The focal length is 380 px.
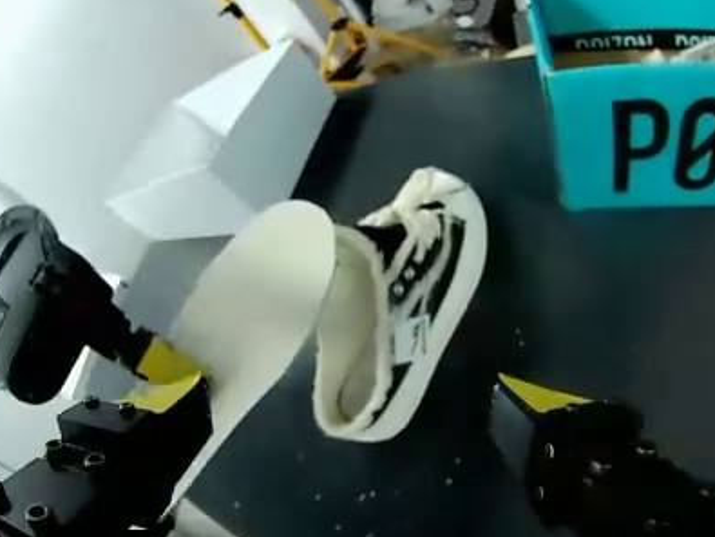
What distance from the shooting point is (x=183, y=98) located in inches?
28.49

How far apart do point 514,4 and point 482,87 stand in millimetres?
1445

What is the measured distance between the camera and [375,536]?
260mm

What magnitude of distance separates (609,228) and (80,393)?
130.2 cm

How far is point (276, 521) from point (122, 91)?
5.702ft

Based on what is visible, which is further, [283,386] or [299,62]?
[299,62]

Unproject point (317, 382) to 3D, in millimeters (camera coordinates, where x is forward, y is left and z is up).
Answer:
(305, 33, -94)

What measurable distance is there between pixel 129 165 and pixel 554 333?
766mm

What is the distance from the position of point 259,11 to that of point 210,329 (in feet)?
7.711

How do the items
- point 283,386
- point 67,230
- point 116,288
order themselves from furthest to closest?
point 67,230
point 116,288
point 283,386

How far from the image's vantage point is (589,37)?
0.369m

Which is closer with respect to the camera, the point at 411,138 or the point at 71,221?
the point at 411,138

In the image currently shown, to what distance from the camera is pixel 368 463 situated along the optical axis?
299mm

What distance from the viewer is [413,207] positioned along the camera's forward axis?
1.054ft

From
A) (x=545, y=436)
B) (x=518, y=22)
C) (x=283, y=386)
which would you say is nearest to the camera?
(x=545, y=436)

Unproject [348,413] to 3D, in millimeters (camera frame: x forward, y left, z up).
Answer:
(296, 7, -118)

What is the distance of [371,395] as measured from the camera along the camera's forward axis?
304 millimetres

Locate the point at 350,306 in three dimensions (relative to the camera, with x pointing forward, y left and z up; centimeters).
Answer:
(30.9, 0.6, -3.1)

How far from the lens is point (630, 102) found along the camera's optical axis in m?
0.196

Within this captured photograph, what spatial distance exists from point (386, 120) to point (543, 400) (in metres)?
0.510

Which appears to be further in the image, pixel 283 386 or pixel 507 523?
pixel 283 386

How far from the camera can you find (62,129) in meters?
1.138

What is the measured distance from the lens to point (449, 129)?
456mm
